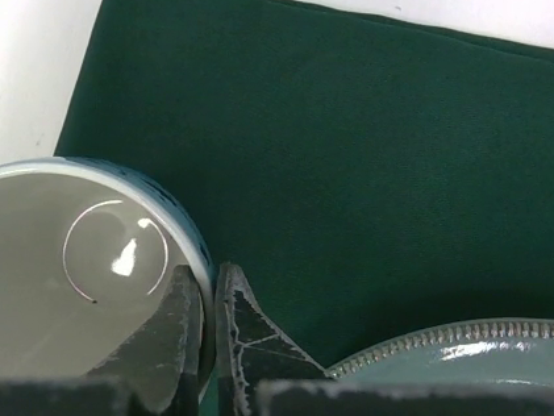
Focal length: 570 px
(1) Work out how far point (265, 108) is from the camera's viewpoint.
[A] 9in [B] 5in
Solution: [A]
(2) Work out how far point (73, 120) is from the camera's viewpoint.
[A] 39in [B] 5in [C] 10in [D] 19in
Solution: [C]
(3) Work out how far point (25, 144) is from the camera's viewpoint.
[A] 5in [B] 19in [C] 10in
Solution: [C]
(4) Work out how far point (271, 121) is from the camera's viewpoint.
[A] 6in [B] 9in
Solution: [B]
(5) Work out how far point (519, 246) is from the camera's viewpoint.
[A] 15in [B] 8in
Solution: [B]
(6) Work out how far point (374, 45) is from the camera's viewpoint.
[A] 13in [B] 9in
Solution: [B]
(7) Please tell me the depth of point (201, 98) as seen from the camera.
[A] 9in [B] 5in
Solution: [A]
